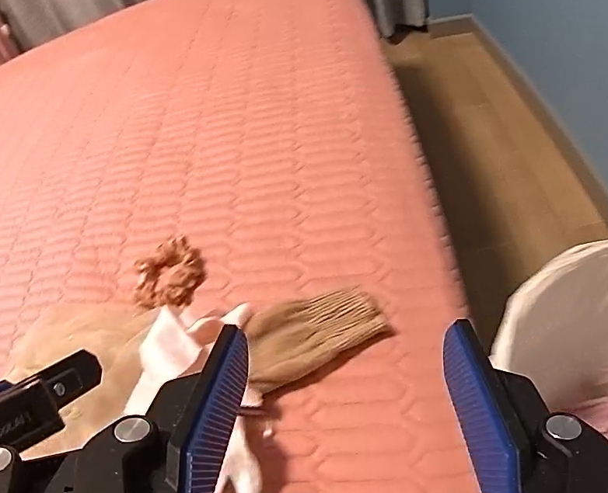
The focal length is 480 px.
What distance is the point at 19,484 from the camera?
68 mm

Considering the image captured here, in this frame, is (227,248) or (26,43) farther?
(26,43)

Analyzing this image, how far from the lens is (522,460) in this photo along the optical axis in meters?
0.07

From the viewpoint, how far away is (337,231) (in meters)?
0.43

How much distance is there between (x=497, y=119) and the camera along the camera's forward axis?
4.092 feet

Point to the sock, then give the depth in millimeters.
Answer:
[319, 328], 346 millimeters

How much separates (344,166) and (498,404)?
1.355ft

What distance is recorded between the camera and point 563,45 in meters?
0.95

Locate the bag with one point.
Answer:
(86,328)

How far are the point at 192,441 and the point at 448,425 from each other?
0.26 m

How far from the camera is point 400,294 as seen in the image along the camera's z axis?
37.0 cm

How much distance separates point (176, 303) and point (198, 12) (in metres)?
0.79

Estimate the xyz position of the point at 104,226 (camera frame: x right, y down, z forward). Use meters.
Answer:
(-0.228, -0.021, 0.517)

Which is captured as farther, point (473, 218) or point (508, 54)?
point (508, 54)

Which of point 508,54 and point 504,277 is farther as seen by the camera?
point 508,54

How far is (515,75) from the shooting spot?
4.175 feet

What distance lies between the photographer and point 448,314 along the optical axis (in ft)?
1.16

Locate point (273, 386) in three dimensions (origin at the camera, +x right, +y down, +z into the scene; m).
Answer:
(-0.022, 0.097, 0.325)

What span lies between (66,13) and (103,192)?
1403 mm
